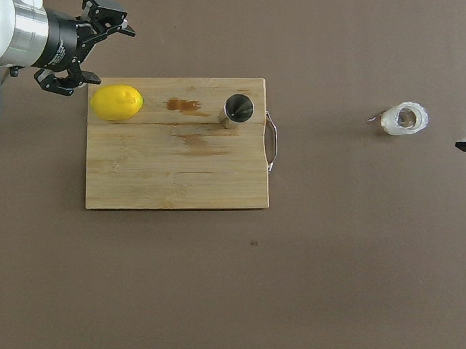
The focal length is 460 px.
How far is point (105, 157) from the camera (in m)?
0.85
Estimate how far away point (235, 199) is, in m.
0.84
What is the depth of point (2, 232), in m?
0.85
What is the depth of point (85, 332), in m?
0.82
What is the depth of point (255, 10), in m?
0.92
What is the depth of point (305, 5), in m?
0.92
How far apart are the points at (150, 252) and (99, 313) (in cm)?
13.9
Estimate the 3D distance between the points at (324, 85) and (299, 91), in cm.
5.1
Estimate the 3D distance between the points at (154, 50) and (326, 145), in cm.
37.7
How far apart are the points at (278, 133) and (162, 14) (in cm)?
32.2
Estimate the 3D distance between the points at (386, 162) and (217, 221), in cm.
33.9
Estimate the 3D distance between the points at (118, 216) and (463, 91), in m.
0.70
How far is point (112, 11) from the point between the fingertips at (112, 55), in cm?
10.0
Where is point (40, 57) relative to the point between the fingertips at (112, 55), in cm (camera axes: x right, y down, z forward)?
-6.8, 2.0, -14.5
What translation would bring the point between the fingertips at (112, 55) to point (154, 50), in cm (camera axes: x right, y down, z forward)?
5.7, -3.3, 18.7
